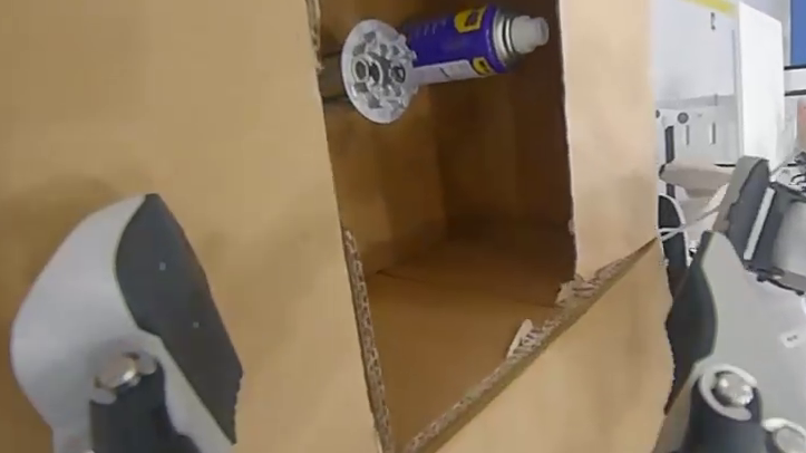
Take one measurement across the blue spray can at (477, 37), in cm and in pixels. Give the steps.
Real span ≈ 4.4 cm
Edge pixels: (470, 7), (486, 76)
Span in pixels = √((486 - 470)² + (76 - 7)²) = 71 px
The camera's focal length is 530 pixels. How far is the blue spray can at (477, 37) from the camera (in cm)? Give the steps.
Distance = focal length × real span / span in pixels = 530 × 4.4 / 71 = 32.8 cm
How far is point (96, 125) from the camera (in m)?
0.114
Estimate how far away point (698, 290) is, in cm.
10.6
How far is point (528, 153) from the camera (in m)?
0.406
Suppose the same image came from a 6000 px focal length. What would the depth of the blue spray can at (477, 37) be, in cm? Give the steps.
Distance = focal length × real span / span in pixels = 6000 × 4.4 / 71 = 371.8 cm
